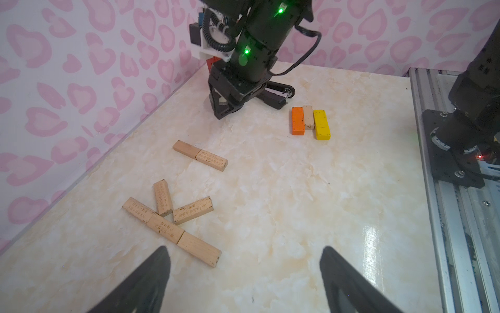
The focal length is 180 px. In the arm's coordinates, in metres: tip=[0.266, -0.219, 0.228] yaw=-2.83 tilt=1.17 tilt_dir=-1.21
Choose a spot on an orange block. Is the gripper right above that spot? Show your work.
Orange block: at (297, 111)
Where the gripper would land: (260, 291)
Gap right in the image ~ 0.121 m
Gap up in the image ~ 0.360 m
Image right, in the arm's axes = (cos(yaw), sin(yaw)) = (cos(-2.83), sin(-2.83)) = (-0.952, -0.307)
Image up, in the arm's axes = (-sin(yaw), cos(yaw)) = (0.307, -0.952)
Move = gap right * image right + gap up * image up = 0.121 * (-0.952, -0.307) + 0.360 * (0.307, -0.952) = (-0.005, -0.380) m
New position = tip + move = (0.266, -0.219) + (-0.005, -0.380) = (0.261, -0.599) m
Length of the move = sqrt((-0.005)**2 + (-0.380)**2) = 0.380 m
Lined up (within 0.02 m)? 0.380 >= 0.02, so no
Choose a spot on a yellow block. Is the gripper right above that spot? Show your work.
Yellow block: at (322, 128)
Where the gripper would land: (260, 291)
Gap right in the image ~ 0.167 m
Gap up in the image ~ 0.296 m
Image right, in the arm's axes = (cos(yaw), sin(yaw)) = (cos(-2.83), sin(-2.83)) = (-0.952, -0.307)
Image up, in the arm's axes = (-sin(yaw), cos(yaw)) = (0.307, -0.952)
Move = gap right * image right + gap up * image up = 0.167 * (-0.952, -0.307) + 0.296 * (0.307, -0.952) = (-0.068, -0.333) m
New position = tip + move = (0.266, -0.219) + (-0.068, -0.333) = (0.198, -0.552) m
Length of the move = sqrt((-0.068)**2 + (-0.333)**2) = 0.340 m
Lined up (within 0.02 m)? 0.340 >= 0.02, so no
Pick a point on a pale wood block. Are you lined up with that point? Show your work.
Pale wood block: at (200, 206)
Where the gripper would land: (260, 291)
Gap right in the image ~ -0.109 m
Gap up in the image ~ 0.125 m
Image right, in the arm's axes = (cos(yaw), sin(yaw)) = (cos(-2.83), sin(-2.83)) = (-0.952, -0.307)
Image up, in the arm's axes = (-sin(yaw), cos(yaw)) = (0.307, -0.952)
Move = gap right * image right + gap up * image up = -0.109 * (-0.952, -0.307) + 0.125 * (0.307, -0.952) = (0.142, -0.086) m
New position = tip + move = (0.266, -0.219) + (0.142, -0.086) = (0.408, -0.305) m
Length of the move = sqrt(0.142**2 + (-0.086)**2) = 0.166 m
Lined up (within 0.02 m)? 0.166 >= 0.02, so no
